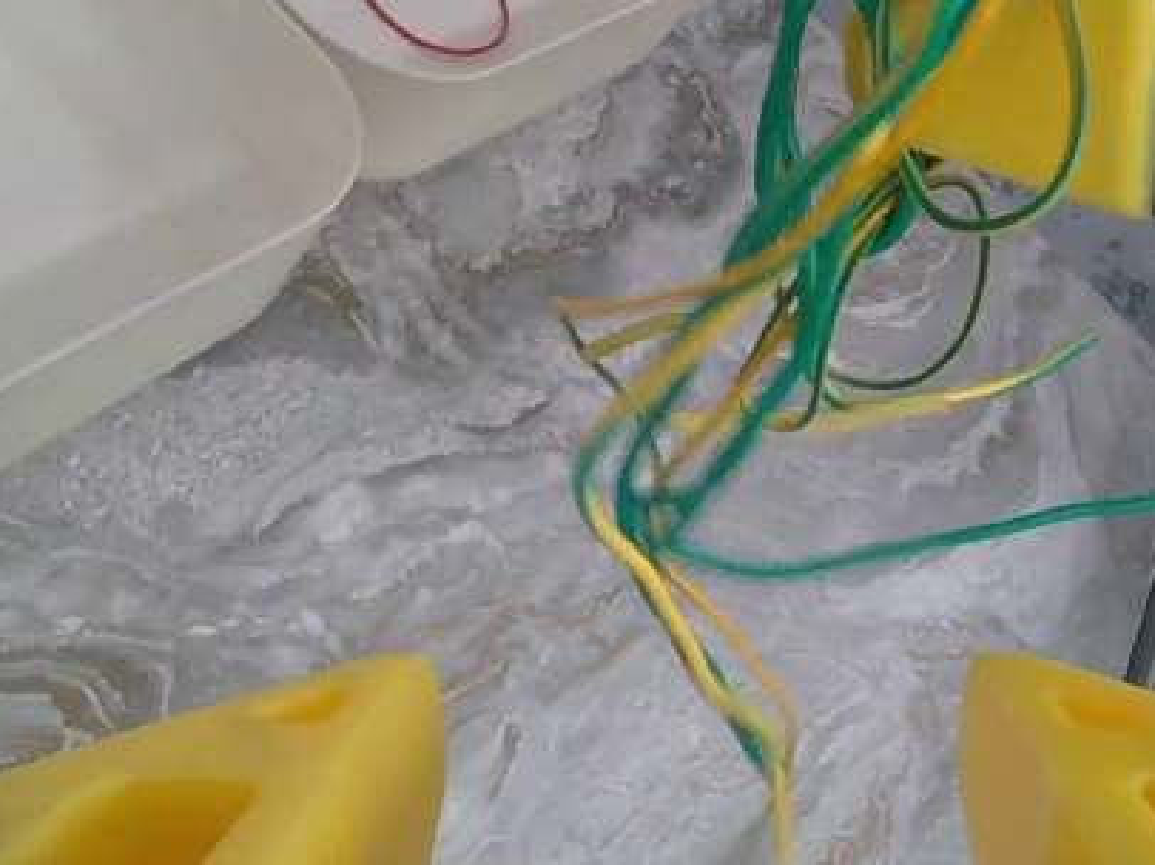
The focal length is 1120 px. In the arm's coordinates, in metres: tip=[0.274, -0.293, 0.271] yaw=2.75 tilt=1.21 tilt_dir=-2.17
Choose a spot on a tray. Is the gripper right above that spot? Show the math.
Tray: at (55, 146)
Spot straight below the gripper: below the picture
Offset right in the picture: about -0.115 m
Offset up in the picture: about 0.246 m
Picture right, in the arm's axes = (cos(yaw), sin(yaw)) = (cos(2.75), sin(2.75)) = (-0.924, 0.382)
Picture up, in the arm's axes = (-sin(yaw), cos(yaw)) = (-0.382, -0.924)
Move = offset right * picture right + offset up * picture up = -0.115 * (-0.924, 0.382) + 0.246 * (-0.382, -0.924) = (0.012, -0.271) m
Target = tip + move = (0.274, -0.293) + (0.012, -0.271) = (0.286, -0.564) m
Distance to move = sqrt(0.012^2 + (-0.271)^2) = 0.271 m
Lined up (within 0.02 m)? 0.271 >= 0.02, so no
